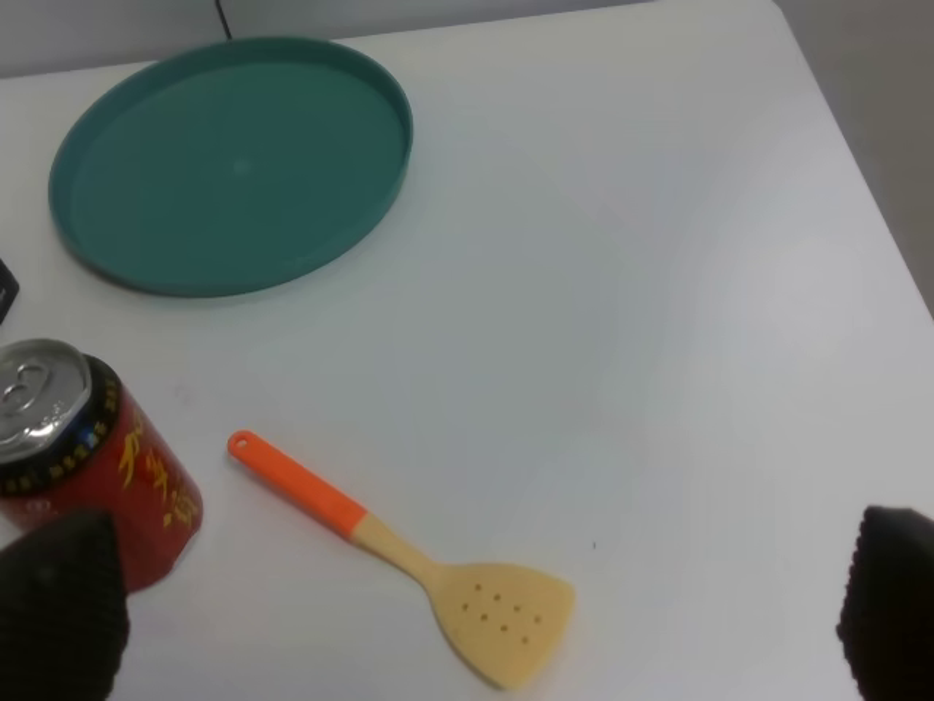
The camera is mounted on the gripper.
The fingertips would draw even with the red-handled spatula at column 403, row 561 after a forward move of 9 in.
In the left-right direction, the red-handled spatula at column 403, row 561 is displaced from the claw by 1 in left.
